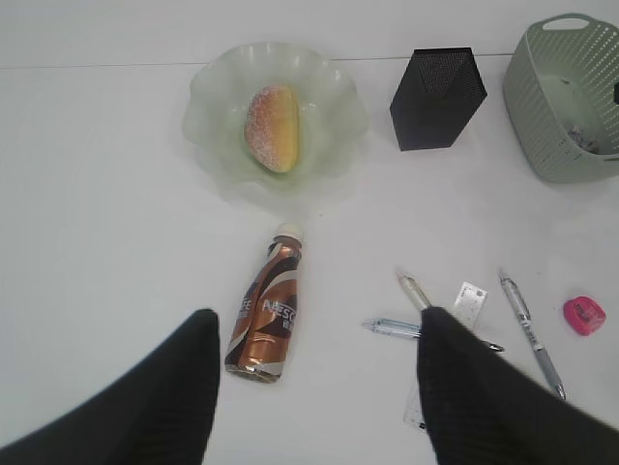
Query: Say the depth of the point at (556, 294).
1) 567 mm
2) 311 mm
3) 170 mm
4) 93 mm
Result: 1
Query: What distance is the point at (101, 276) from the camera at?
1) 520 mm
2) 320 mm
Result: 1
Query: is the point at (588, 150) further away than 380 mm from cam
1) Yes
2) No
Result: 1
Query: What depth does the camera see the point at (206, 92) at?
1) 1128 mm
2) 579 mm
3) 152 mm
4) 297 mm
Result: 2
